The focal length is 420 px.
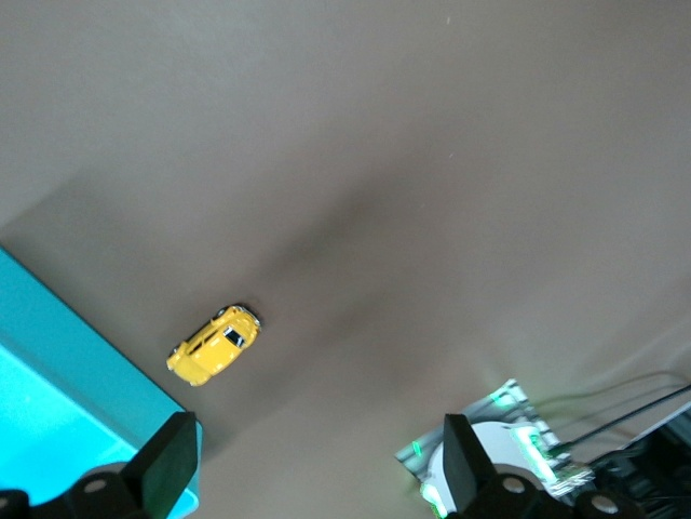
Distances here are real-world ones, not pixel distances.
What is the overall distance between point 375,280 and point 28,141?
32.1cm

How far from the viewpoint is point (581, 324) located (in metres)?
0.508

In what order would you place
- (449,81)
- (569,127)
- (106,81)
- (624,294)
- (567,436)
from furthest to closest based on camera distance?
(567,436) → (624,294) → (569,127) → (449,81) → (106,81)

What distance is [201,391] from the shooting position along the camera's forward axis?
463 mm

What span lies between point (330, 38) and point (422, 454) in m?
0.506

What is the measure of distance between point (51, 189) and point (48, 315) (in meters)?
0.109

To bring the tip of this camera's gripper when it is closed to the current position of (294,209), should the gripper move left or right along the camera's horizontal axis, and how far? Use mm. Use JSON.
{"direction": "left", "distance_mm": 41}

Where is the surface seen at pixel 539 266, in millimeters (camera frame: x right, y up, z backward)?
(213, -3, -467)

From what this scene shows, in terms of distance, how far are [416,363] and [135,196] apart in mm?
345

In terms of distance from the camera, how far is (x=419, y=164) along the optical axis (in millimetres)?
394

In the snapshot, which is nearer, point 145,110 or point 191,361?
point 145,110

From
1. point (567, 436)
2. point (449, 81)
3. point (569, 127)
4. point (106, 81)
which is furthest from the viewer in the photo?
point (567, 436)

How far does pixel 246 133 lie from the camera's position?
35.3 centimetres

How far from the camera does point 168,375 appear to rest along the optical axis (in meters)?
0.444

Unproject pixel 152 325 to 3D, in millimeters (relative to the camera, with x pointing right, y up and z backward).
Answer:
(-194, -61, -412)

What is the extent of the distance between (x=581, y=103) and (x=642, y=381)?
15.75 inches

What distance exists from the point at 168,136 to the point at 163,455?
0.287 meters

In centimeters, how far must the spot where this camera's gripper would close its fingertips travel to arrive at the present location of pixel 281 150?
26.2

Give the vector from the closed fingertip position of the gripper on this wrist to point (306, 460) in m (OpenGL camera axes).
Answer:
(-0.044, -0.186, -0.365)

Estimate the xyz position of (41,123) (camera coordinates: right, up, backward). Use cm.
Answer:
(-23.8, 10.9, -32.1)

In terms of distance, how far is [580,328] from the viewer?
0.510 m

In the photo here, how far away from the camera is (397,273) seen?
1.441 ft

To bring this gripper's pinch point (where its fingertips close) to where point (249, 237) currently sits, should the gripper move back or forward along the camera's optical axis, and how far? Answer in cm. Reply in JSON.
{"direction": "forward", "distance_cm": 22.9}

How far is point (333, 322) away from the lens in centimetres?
45.1

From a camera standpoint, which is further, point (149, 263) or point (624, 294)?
point (624, 294)

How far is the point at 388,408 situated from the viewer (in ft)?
1.696

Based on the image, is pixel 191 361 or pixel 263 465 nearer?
pixel 191 361
